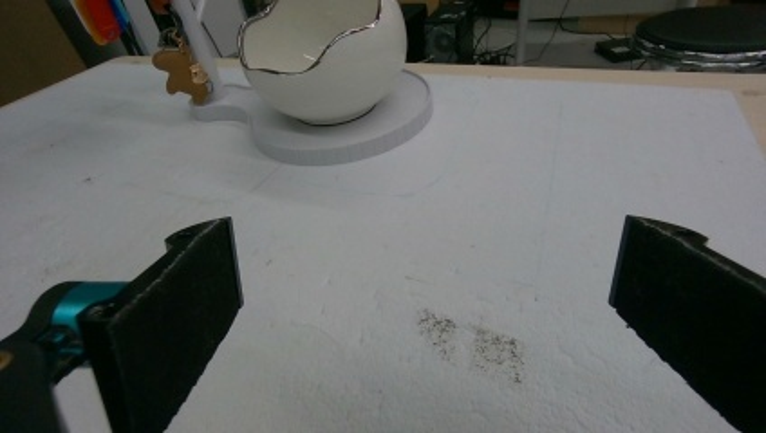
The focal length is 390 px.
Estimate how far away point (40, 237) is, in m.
0.28
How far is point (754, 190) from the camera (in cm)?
22.9
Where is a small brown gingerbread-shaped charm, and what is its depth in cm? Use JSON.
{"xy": [170, 60], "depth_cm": 36.2}
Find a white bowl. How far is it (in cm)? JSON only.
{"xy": [308, 85], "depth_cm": 27.6}
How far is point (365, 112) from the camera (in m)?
0.33
